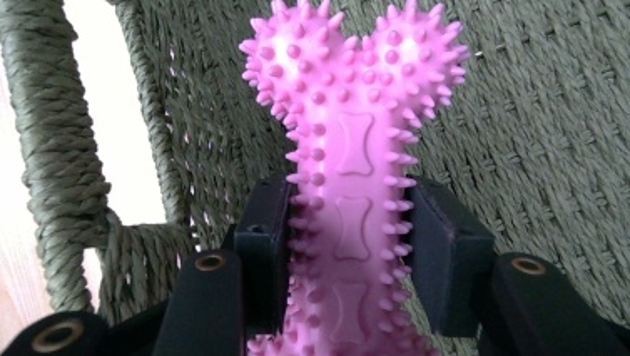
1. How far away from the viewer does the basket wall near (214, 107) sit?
~18.0 cm.
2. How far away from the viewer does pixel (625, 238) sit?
~15.3 cm.
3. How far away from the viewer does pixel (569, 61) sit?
~16.0 cm.
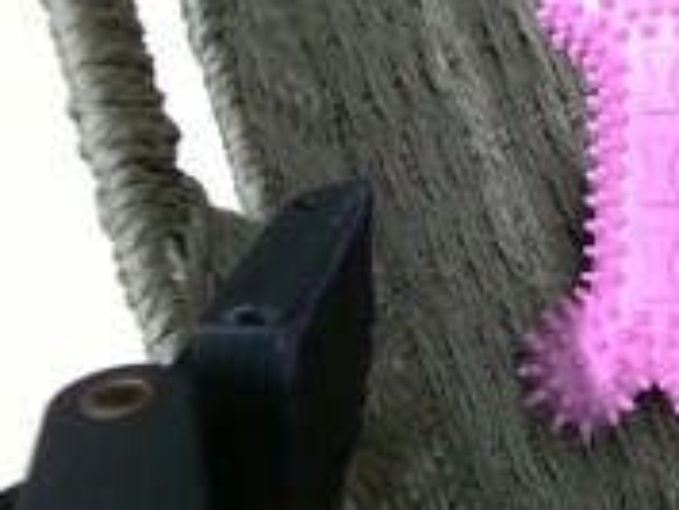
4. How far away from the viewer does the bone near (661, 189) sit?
~17.2 cm.
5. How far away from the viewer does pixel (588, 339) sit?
~17.6 cm.
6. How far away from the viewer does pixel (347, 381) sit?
~9.0 cm.
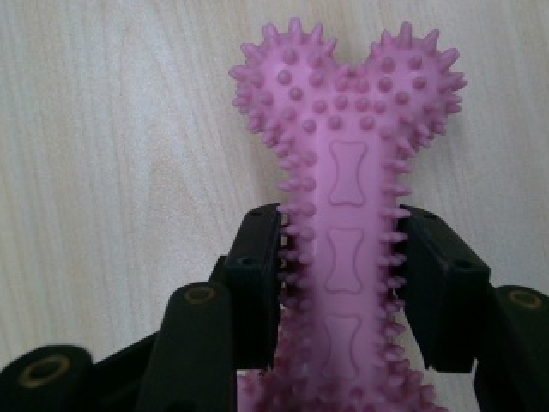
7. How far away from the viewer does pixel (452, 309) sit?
~6.7 cm.
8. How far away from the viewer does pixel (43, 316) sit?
~12.7 cm.
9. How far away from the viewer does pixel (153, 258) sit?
~12.3 cm.
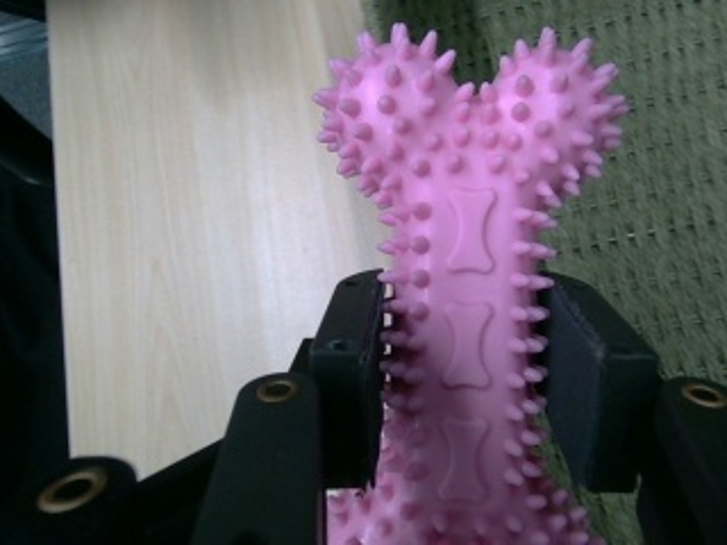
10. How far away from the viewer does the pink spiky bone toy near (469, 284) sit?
~7.4 cm.
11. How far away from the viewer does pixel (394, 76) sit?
~7.5 cm.
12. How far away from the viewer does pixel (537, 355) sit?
~8.4 cm.
